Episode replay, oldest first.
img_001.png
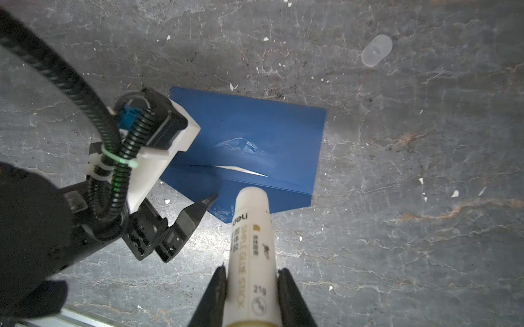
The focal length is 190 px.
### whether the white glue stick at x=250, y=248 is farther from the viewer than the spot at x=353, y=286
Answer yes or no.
No.

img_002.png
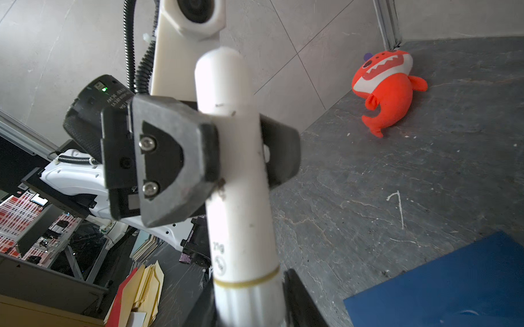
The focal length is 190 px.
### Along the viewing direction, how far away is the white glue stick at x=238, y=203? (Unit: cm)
About 6.2 cm.

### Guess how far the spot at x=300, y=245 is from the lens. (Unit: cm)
About 40.8 cm.

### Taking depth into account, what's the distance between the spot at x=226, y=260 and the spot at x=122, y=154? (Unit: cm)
About 8.9 cm.

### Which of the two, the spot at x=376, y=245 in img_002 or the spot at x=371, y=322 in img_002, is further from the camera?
The spot at x=376, y=245 in img_002.

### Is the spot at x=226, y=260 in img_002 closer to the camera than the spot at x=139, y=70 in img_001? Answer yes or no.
Yes.

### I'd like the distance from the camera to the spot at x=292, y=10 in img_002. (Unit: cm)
About 57.1 cm.

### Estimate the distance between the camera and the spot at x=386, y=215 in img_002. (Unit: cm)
About 34.6 cm.

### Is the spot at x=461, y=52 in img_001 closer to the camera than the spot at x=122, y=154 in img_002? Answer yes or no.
No.

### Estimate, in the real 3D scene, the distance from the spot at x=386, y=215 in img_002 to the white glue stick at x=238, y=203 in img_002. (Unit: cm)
About 37.0 cm.

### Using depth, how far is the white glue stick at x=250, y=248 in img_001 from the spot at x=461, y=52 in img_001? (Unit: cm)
About 35.9 cm.

